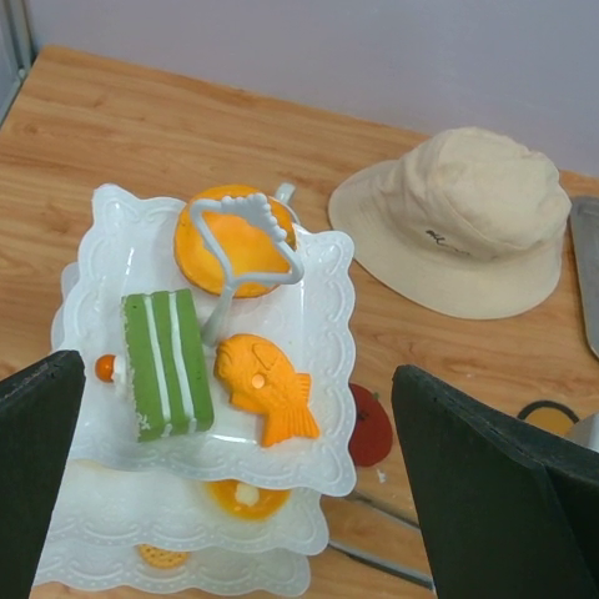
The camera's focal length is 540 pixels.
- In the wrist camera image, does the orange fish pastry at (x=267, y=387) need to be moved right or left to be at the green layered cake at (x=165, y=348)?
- left
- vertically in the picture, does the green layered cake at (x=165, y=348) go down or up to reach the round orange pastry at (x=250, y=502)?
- down
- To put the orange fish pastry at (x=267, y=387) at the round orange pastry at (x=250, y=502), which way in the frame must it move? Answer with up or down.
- down
